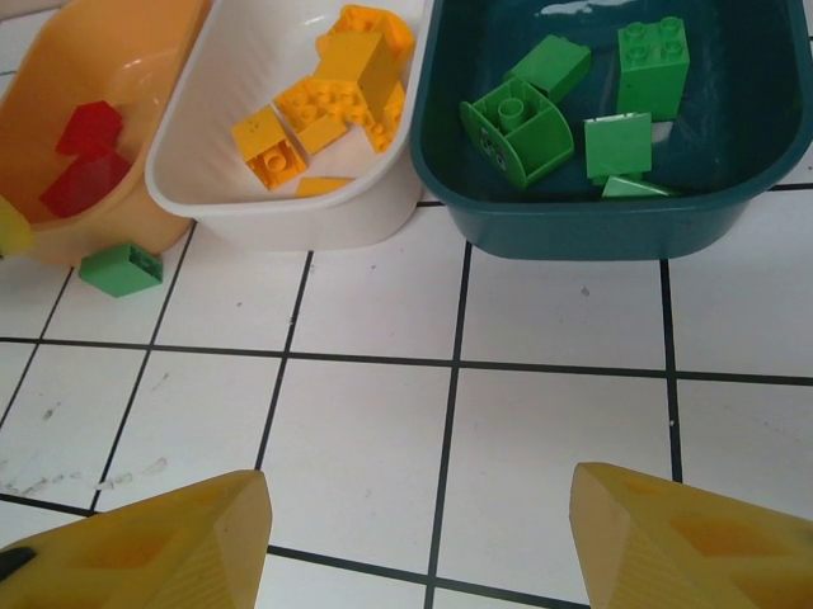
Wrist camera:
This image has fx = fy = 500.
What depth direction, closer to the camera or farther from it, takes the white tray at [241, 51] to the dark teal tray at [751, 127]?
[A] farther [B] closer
B

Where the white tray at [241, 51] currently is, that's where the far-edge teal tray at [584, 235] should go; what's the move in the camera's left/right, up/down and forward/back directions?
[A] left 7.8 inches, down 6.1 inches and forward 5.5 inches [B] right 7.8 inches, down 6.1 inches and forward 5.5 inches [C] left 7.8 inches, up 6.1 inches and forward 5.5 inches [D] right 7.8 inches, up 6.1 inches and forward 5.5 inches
C

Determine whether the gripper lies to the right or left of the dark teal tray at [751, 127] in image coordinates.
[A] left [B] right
A

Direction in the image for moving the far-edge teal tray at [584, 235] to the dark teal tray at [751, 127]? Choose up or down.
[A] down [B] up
B

